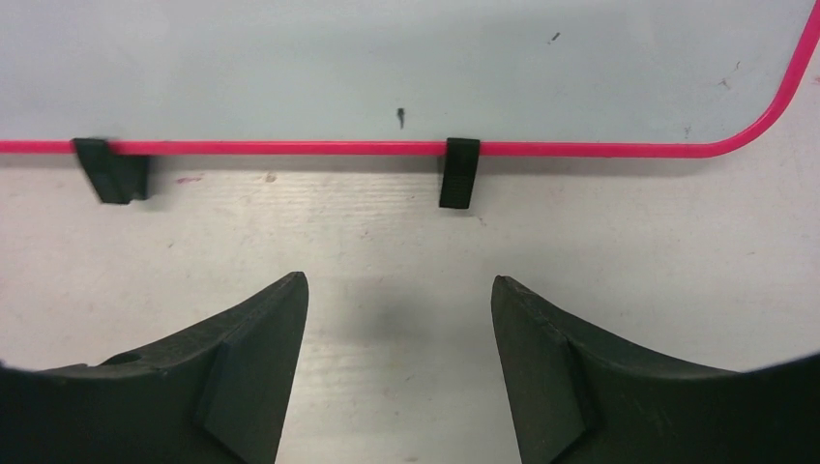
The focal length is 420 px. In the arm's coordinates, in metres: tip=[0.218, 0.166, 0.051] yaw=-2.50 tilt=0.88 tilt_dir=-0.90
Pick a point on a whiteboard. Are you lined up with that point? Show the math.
Whiteboard: pixel (630, 72)
Where the gripper would land if lowered vertically: (404, 270)
Offset right in the image ~ 0.084 m
Offset up in the image ~ 0.076 m
Image right, in the arm's axes = (cos(yaw), sin(yaw)) = (cos(-2.50), sin(-2.50)) = (-0.801, -0.598)
Image up, in the arm's axes = (-sin(yaw), cos(yaw)) = (0.598, -0.801)
Move = offset right * image right + offset up * image up = 0.084 * (-0.801, -0.598) + 0.076 * (0.598, -0.801) = (-0.022, -0.111) m
New position = tip + move = (0.218, 0.166) + (-0.022, -0.111) = (0.196, 0.055) m
Length of the move = sqrt((-0.022)**2 + (-0.111)**2) = 0.113 m
Lined up (within 0.02 m)? 0.113 >= 0.02, so no
